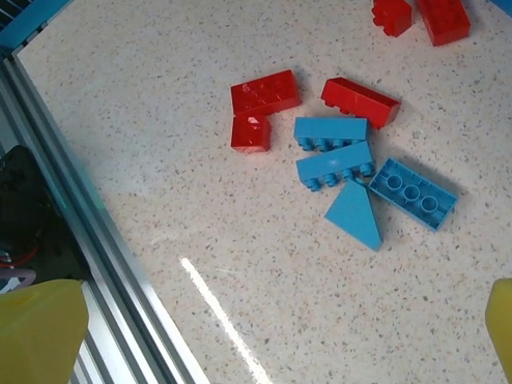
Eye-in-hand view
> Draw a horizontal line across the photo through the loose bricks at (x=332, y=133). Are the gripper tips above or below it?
In the photo, the gripper tips are below the loose bricks at (x=332, y=133).
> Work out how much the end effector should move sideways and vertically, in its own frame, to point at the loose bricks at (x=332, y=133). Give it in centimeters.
You'd move 4 cm to the right and 7 cm down.
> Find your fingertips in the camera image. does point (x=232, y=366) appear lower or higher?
Point (x=232, y=366) is lower in the camera image.
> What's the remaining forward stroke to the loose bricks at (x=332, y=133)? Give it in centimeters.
I'd say 25 cm.
